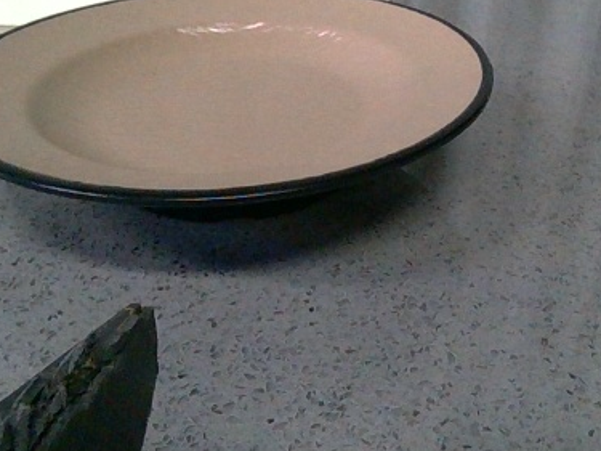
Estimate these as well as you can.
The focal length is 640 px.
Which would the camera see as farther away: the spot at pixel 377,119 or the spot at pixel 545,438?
spot at pixel 377,119
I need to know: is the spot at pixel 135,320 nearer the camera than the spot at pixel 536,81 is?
yes
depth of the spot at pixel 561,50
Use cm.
41.9
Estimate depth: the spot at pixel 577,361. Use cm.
18.8
